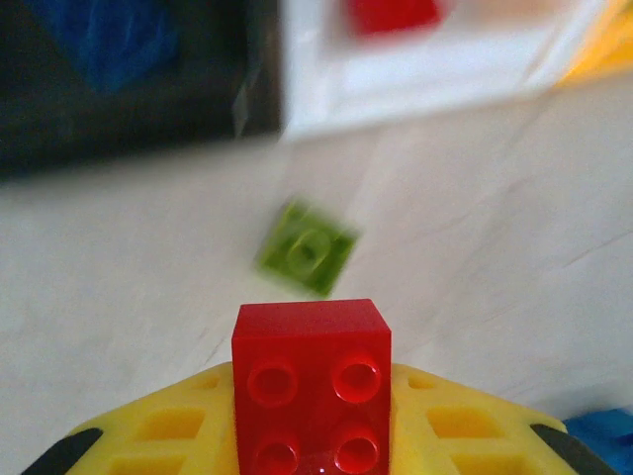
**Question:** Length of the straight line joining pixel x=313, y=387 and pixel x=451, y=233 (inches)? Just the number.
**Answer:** 5.5

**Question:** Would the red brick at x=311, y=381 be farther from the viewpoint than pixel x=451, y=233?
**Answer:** no

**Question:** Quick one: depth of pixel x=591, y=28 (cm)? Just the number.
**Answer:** 14.5

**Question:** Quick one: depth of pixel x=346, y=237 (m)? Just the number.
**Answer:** 0.157

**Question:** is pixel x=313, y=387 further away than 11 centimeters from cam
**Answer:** no

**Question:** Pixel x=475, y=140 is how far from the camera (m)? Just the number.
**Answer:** 0.193

